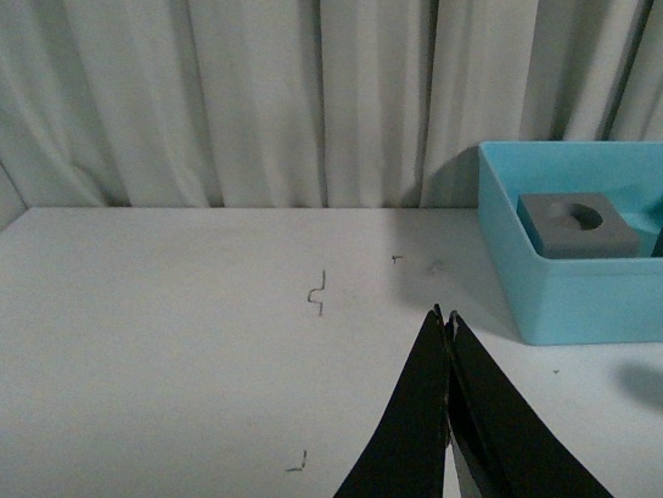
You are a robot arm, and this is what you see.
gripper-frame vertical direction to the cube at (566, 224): down
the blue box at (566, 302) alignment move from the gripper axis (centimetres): 14.0 to the right, 19.9 down
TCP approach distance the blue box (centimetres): 23.7
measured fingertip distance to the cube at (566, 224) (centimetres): 41.2
